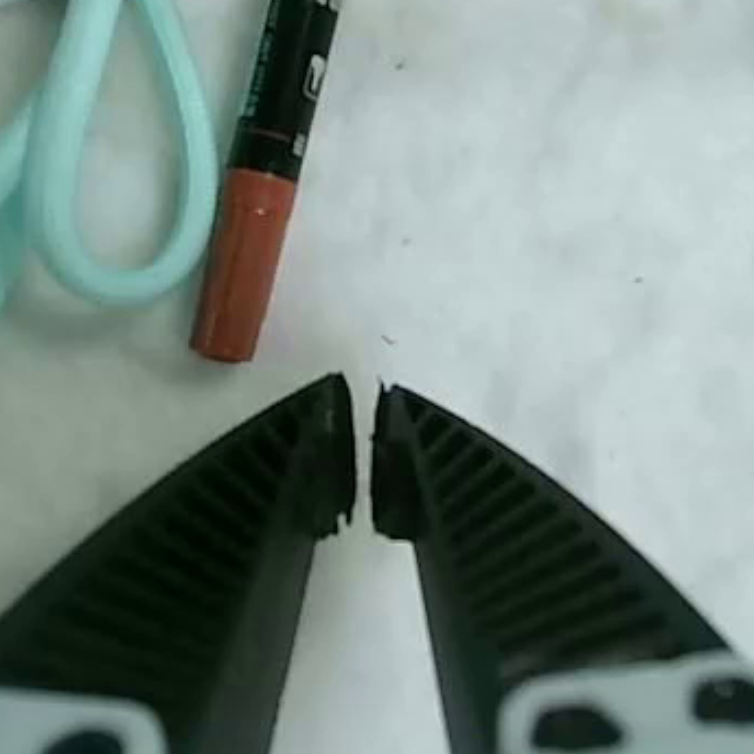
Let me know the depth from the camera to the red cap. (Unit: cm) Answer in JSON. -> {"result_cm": 15.0}
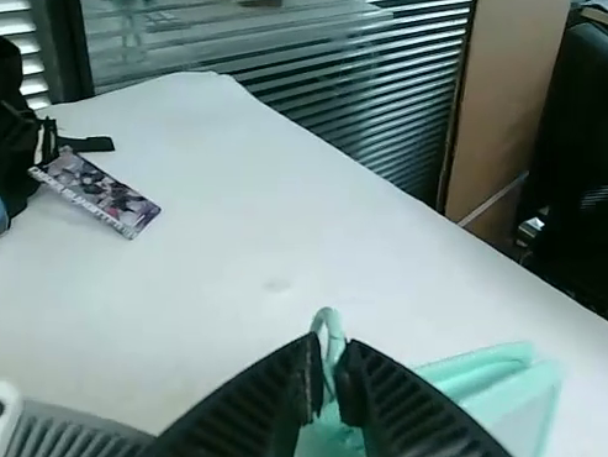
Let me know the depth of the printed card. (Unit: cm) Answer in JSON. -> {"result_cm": 51.7}
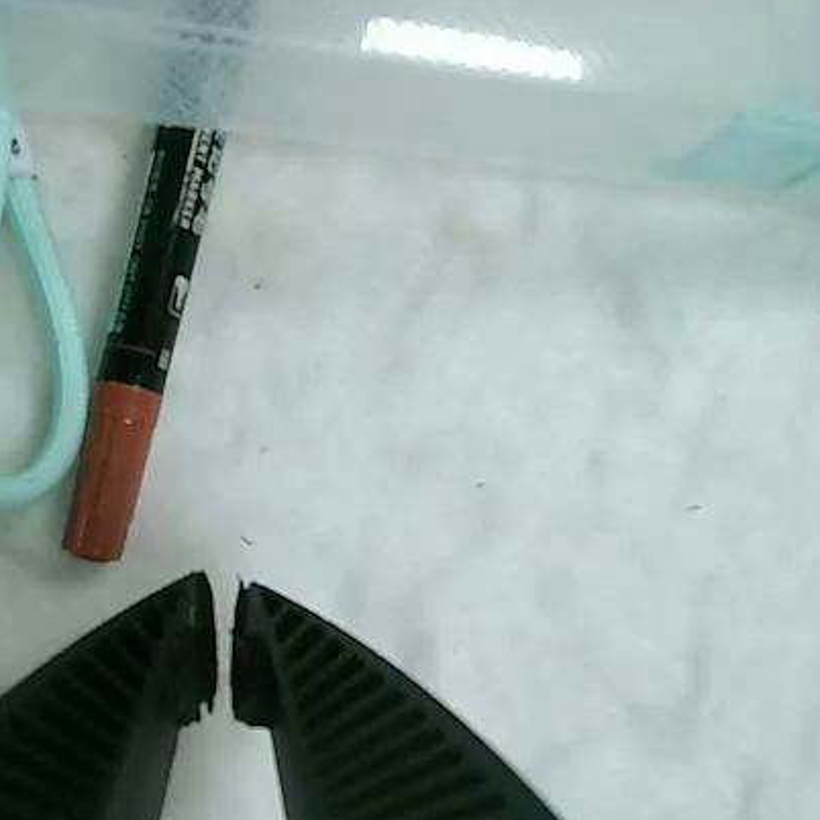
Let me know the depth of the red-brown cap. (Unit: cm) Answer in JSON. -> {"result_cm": 15.0}
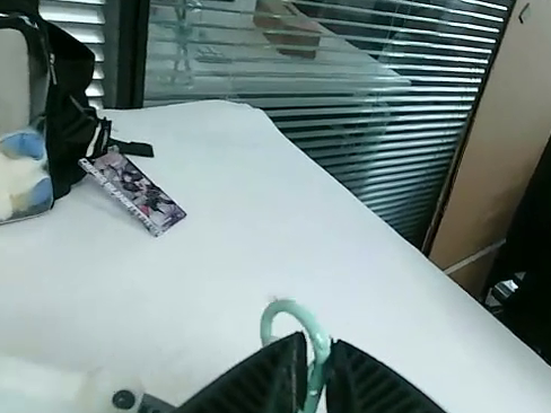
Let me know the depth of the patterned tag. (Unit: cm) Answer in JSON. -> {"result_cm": 52.8}
